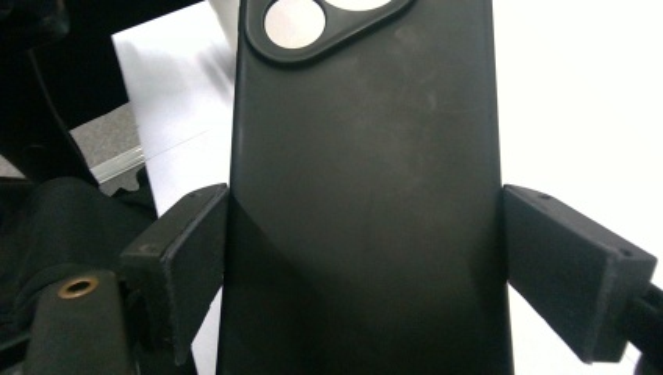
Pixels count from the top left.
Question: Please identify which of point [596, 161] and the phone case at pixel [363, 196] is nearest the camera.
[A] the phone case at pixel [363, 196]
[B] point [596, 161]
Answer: [A] the phone case at pixel [363, 196]

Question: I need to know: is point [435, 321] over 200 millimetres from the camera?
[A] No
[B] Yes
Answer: [A] No

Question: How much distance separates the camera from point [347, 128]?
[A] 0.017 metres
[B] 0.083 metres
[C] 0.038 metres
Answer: [B] 0.083 metres

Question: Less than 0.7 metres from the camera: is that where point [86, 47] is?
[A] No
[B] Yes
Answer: [A] No

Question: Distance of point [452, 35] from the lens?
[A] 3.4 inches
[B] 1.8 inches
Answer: [A] 3.4 inches

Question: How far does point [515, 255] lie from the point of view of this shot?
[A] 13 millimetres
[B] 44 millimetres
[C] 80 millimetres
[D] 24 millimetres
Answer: [C] 80 millimetres

